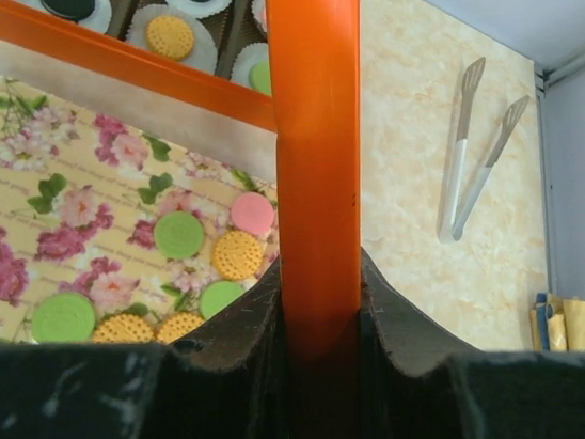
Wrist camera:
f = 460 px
Answer: to be horizontally centred in the photo, the tray at (62, 182) moves right.
In this picture, the tray at (62, 182) is positioned, with respect to the green cookie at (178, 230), to the left.
